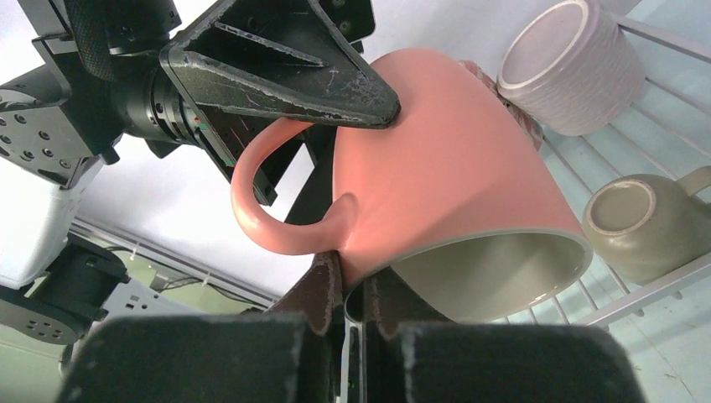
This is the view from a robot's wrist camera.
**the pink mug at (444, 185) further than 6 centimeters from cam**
Yes.

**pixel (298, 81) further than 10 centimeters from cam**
Yes.

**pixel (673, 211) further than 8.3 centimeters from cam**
Yes.

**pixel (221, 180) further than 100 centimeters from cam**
No.

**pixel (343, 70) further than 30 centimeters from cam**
No.

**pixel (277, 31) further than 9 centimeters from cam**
Yes.

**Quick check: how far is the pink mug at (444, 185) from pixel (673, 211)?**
19.0 centimeters.

